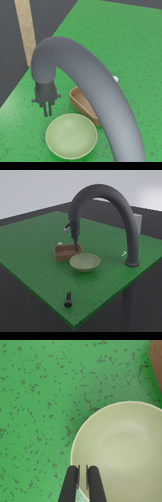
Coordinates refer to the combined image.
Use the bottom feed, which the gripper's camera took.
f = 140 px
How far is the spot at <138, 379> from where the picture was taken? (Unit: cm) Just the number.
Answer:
25
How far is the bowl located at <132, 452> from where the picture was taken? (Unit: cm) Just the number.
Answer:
26
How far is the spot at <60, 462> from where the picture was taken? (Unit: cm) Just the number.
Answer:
27
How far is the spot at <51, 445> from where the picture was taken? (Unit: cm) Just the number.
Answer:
27
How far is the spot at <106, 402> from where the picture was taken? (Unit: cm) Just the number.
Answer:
26
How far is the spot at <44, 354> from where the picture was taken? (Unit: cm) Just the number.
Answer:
26
